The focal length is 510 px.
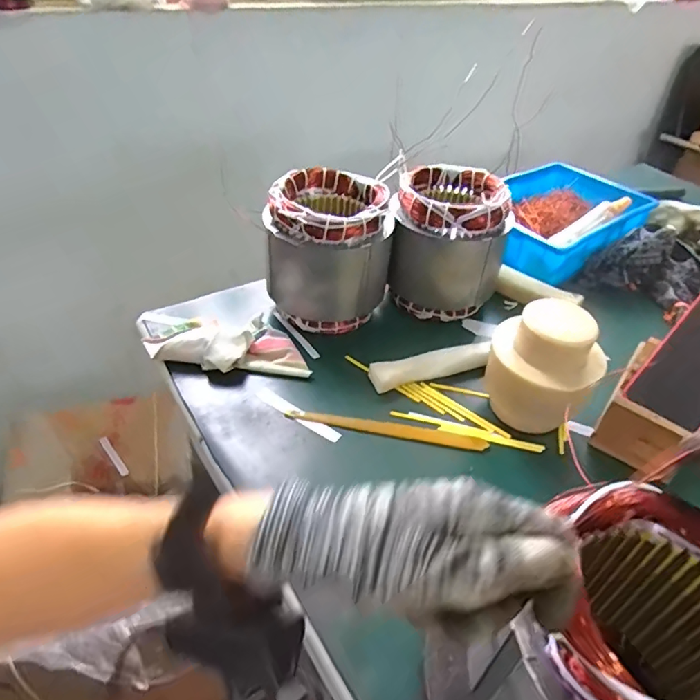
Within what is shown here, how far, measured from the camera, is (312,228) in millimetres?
561

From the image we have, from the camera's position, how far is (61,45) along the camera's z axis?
839 mm

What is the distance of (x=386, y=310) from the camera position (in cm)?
70.3

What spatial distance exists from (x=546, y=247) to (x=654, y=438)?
0.31 meters

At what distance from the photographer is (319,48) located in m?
1.17

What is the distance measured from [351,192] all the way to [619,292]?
0.43 metres

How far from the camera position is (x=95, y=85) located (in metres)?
0.99

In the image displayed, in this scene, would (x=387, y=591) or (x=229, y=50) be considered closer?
(x=387, y=591)

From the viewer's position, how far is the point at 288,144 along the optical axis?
1446 mm

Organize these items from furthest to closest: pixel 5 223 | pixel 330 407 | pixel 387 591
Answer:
1. pixel 5 223
2. pixel 330 407
3. pixel 387 591

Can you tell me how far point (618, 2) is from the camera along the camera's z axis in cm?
132.5

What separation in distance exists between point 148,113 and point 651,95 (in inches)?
56.60

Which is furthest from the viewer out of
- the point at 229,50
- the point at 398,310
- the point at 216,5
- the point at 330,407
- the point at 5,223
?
the point at 5,223

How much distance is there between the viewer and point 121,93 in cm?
105.4

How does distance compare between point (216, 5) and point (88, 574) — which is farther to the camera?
point (216, 5)

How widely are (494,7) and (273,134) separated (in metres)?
0.64

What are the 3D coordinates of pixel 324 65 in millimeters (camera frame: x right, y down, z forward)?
(-63, -713, 1284)

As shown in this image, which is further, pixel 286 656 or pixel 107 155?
pixel 107 155

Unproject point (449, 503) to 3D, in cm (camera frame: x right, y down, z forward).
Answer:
(4.3, 6.6, 22.0)

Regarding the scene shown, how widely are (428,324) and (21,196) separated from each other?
3.538ft

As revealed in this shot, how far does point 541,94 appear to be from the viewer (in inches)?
57.71

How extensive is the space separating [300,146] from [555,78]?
0.74 m

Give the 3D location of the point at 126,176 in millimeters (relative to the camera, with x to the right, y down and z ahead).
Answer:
(-580, -452, 1333)
